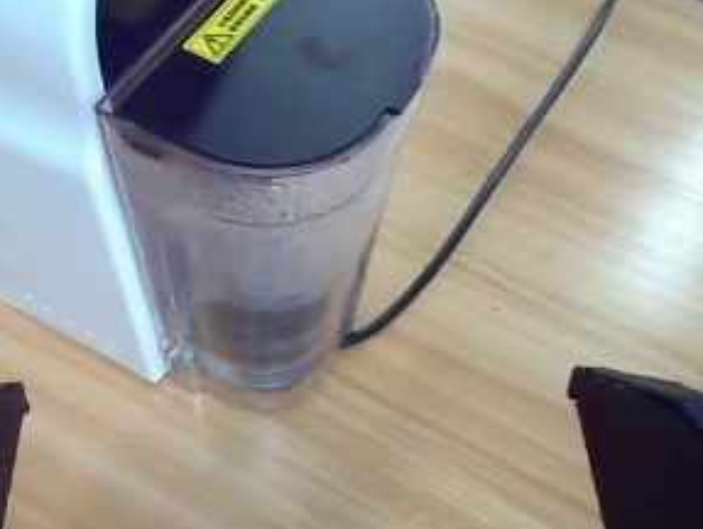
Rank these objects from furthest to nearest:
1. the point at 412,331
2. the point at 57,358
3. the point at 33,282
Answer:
the point at 412,331, the point at 57,358, the point at 33,282

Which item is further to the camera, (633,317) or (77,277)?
(633,317)

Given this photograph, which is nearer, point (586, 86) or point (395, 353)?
point (395, 353)

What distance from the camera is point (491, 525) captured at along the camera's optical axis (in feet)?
1.049

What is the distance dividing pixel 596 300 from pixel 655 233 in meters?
0.059

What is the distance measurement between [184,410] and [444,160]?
0.690ft

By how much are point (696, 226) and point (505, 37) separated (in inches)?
6.65

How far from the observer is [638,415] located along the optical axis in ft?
0.338

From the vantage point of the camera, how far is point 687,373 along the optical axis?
0.378m

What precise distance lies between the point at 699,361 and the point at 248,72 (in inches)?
11.12

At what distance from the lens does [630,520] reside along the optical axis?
101 mm

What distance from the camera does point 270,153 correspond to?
8.01 inches

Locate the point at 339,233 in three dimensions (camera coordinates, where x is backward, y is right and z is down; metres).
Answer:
(-0.243, -0.004, -0.009)

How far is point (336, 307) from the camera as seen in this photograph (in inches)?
11.93

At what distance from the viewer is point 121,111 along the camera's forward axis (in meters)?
0.206

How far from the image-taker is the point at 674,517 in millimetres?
91

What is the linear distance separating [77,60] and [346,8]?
8.3 centimetres

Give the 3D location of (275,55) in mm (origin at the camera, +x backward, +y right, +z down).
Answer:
(-224, -22, -58)

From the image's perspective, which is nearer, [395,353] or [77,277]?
[77,277]

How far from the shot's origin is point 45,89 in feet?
0.689

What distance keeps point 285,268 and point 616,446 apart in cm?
15.1

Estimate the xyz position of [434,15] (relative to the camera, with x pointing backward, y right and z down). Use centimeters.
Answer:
(-24.0, 2.4, -7.2)

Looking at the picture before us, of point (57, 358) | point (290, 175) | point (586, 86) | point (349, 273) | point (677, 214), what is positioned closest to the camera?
point (290, 175)
